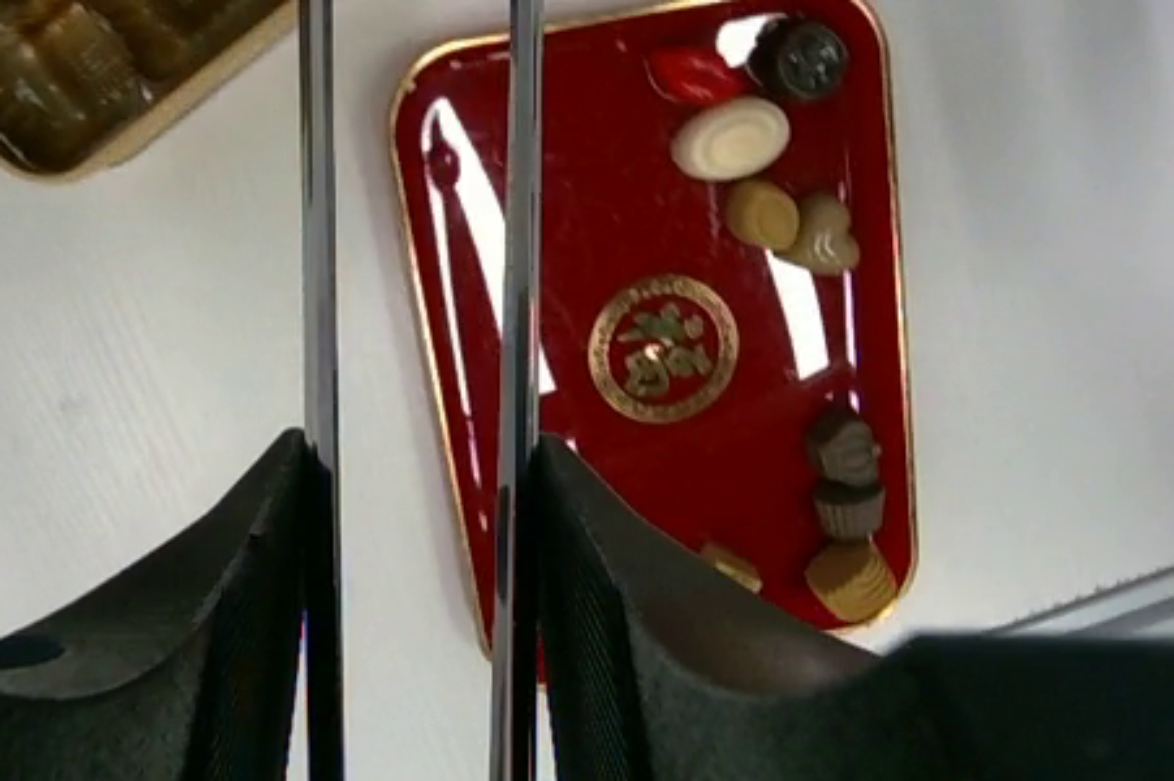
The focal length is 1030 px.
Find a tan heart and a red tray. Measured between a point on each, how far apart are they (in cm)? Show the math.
Tan heart: at (823, 248), depth ~ 35.5 cm
Red tray: at (709, 469), depth ~ 38.5 cm
Difference across the image ~ 8.7 cm
Depth difference = 38.5 - 35.5 = 3.0 cm
Total distance = sqrt(difference across the image**2 + depth difference**2) = sqrt(8.7**2 + 3.0**2) = 9.2 cm
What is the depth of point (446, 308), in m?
0.361
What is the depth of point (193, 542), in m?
0.101
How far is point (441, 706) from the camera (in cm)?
40.6
